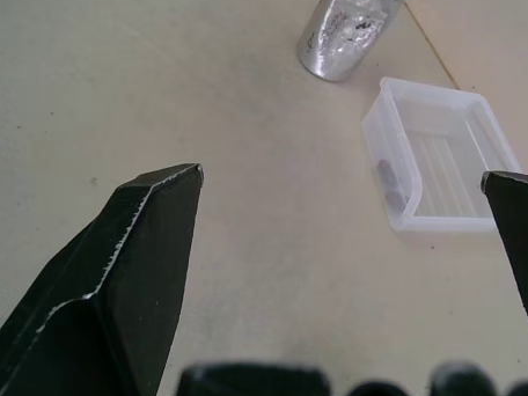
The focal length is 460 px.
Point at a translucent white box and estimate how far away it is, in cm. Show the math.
Location: (433, 137)
Edges: (370, 154), (514, 158)
Size in the image = √((514 − 370)² + (158 − 154)²) = 144 px
Actual size ≈ 10.5 cm
Distance from the camera = focal length × actual size / size in the image = 460 × 10.5 / 144 = 33.5 cm
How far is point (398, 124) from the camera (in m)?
0.30
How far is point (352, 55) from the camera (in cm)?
34.2
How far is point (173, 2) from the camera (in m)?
0.34
